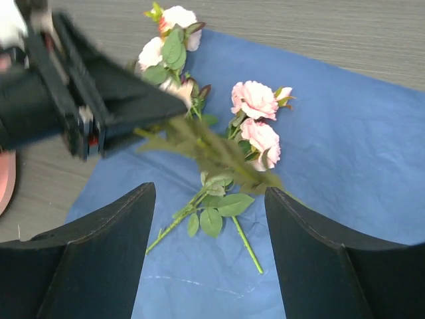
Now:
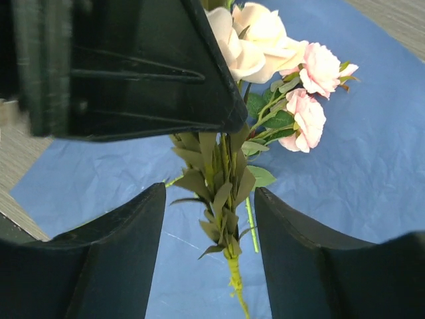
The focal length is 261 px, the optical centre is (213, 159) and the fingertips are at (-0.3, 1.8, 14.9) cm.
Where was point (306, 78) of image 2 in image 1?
[248, 109]
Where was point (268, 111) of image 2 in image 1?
[232, 144]
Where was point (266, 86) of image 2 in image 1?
[225, 125]
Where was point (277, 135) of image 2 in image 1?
[244, 160]
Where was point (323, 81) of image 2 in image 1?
[261, 107]
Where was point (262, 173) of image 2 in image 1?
[241, 197]
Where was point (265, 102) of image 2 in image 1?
[227, 137]
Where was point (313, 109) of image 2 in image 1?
[261, 131]
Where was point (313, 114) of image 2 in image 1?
[262, 134]
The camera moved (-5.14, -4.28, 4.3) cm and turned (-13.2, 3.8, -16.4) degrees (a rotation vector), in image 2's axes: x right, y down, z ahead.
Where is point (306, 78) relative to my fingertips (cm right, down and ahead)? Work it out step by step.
Same point in image 1: (248, 109)
Lens distortion: small
Without the rotation = (248, 109) rotated by (13.2, -3.8, 16.4) degrees = (255, 55)
Disparity in x = 255 - 306 = -51 px
Pixels from centre = 255 - 213 = 42 px
Depth = (focal length * move right - pixels from centre * move ahead) / disparity = (261 * (-5.14) - 42 * 4.3) / (-51) = (-1341.54 - 180.6) / (-51) = -1522.14 / (-51) = 29.8 cm
Right of the camera = (x - centre x) * depth / focal length = (306 - 213) * 29.8 / 261 = 10.6 cm
Down from the camera = (y - centre y) * depth / focal length = (78 - 159) * 29.8 / 261 = -9.2 cm
From the fingertips = (right, down, depth) - fingertips = (10.6, -9.2, 29.8) - (-0.3, 1.8, 14.9) = (10.9, -11.0, 14.9) cm
If I closed now, would that point be between the fingertips? no
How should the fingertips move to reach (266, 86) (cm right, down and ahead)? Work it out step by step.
Same point in image 1: (225, 125)
Lens distortion: small
Without the rotation = (225, 125) rotated by (13.2, -3.8, 16.4) degrees = (227, 64)
Disparity in x = 227 - 266 = -39 px
Pixels from centre = 227 - 213 = 14 px
Depth = (focal length * move right - pixels from centre * move ahead) / disparity = (261 * (-5.14) - 14 * 4.3) / (-39) = (-1341.54 - 60.2) / (-39) = -1401.74 / (-39) = 35.9 cm
Right of the camera = (x - centre x) * depth / focal length = (266 - 213) * 35.9 / 261 = 7.3 cm
Down from the camera = (y - centre y) * depth / focal length = (86 - 159) * 35.9 / 261 = -10.0 cm
From the fingertips = (right, down, depth) - fingertips = (7.3, -10.0, 35.9) - (-0.3, 1.8, 14.9) = (7.6, -11.8, 21.0) cm
If I closed now, would that point be between the fingertips? no
